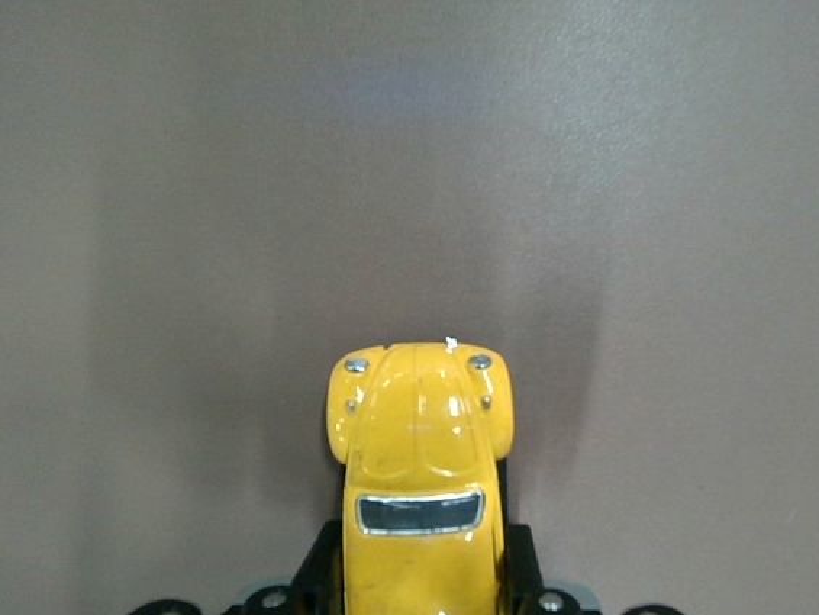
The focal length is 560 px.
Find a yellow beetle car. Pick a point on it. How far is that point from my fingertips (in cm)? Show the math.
Where the fingertips would meet: at (430, 554), depth ≈ 16.4 cm
Yellow beetle car: at (416, 412), depth ≈ 13.1 cm
Forward = object depth − fingertip depth = 13.1 − 16.4 = -3.3 cm
Right of the fingertips ≈ -0.1 cm
Down from the fingertips ≈ -4.5 cm
Straight-line distance = √(forward² + right² + down²) = √((-3.3)² + (-0.1)² + (-4.5)²) = 5.6 cm
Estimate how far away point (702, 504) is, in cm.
16.3
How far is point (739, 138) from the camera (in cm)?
15.3
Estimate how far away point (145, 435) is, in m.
0.150
